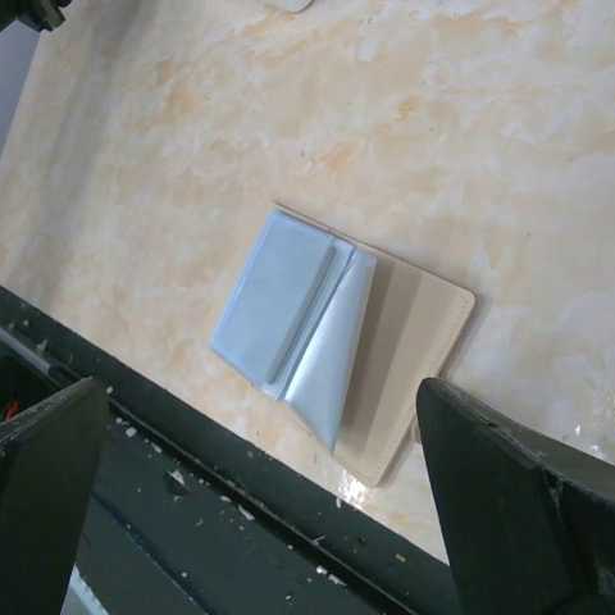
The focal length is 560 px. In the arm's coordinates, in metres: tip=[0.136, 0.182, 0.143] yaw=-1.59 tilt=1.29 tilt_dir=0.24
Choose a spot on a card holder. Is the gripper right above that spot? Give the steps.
Card holder: at (283, 303)
Where the gripper would land: (462, 431)
Offset right in the picture ≈ -0.093 m
Offset up in the picture ≈ 0.078 m
Picture right, in the arm's axes = (cos(yaw), sin(yaw)) = (cos(-1.59), sin(-1.59)) = (-0.019, -1.000)
Picture up, in the arm's axes = (-sin(yaw), cos(yaw)) = (1.000, -0.019)
Move = offset right × picture right + offset up × picture up = -0.093 × (-0.019, -1.000) + 0.078 × (1.000, -0.019) = (0.080, 0.092) m
Goal = tip + move = (0.136, 0.182) + (0.080, 0.092) = (0.216, 0.274) m
Length of the move = √(0.080² + 0.092²) = 0.122 m
Lined up (within 0.02 m)? 0.122 ≥ 0.02, so no
